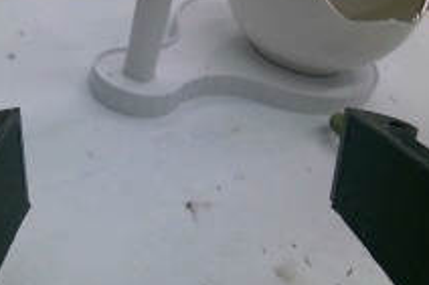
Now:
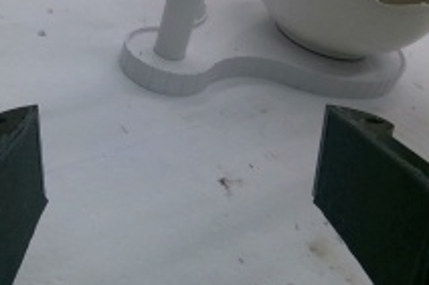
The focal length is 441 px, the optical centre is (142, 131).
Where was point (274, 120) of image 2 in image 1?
[245, 139]
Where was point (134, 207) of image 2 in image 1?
[96, 235]
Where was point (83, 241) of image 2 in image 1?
[42, 273]
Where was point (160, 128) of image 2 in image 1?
[128, 151]
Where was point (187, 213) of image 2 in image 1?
[151, 239]
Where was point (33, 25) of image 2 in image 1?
[2, 48]
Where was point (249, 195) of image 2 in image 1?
[216, 218]
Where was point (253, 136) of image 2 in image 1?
[223, 156]
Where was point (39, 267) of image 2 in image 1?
out of view
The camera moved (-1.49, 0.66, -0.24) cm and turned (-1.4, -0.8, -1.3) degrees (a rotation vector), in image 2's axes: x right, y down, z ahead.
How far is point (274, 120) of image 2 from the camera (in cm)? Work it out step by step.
Same point in image 1: (245, 139)
Lens distortion: small
With the camera's turn undone = (245, 139) rotated by (1.4, 0.8, 1.3) degrees = (251, 131)
Parallax in x = 251 − 274 = -23 px
Pixels from centre = 251 − 142 = 109 px
Depth = (focal length × move right − pixels from centre × move ahead) ÷ parallax = (441 × (-1.49) − 109 × (-0.24)) ÷ (-23) = (-657.09 − (-26.16)) ÷ (-23) = -630.93 ÷ (-23) = 27.4 cm
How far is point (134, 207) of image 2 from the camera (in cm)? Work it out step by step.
Same point in image 1: (96, 235)
Lens distortion: small
With the camera's turn undone = (96, 235) rotated by (1.4, 0.8, 1.3) degrees = (100, 223)
Parallax in x = 100 − 134 = -34 px
Pixels from centre = 100 − 142 = -42 px
Depth = (focal length × move right − pixels from centre × move ahead) ÷ parallax = (441 × (-1.49) − (-42) × (-0.24)) ÷ (-34) = (-657.09 − 10.08) ÷ (-34) = -667.17 ÷ (-34) = 19.6 cm
